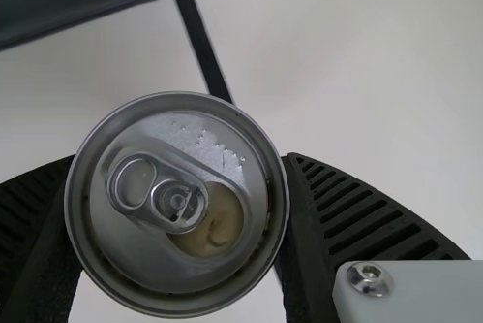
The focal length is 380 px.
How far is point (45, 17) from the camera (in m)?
0.351
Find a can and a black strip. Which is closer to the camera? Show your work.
Can: at (176, 198), depth ≈ 9.1 cm
Black strip: at (199, 43), depth ≈ 36.6 cm
Comparison: 9.1 < 36.6
Answer: can
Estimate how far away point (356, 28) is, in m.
0.371
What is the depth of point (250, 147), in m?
0.099
